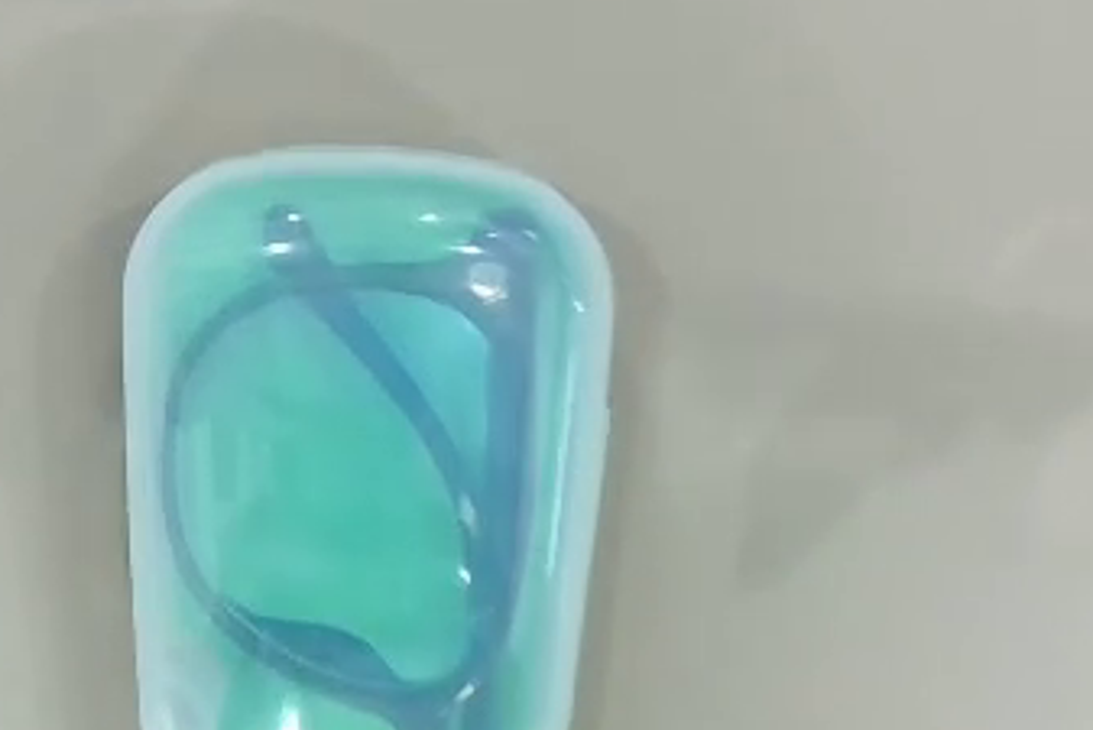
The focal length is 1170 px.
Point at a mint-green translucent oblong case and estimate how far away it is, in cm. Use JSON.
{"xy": [364, 332], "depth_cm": 14.3}
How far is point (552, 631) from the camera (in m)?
0.159
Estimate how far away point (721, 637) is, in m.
0.186
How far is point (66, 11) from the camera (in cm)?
14.3
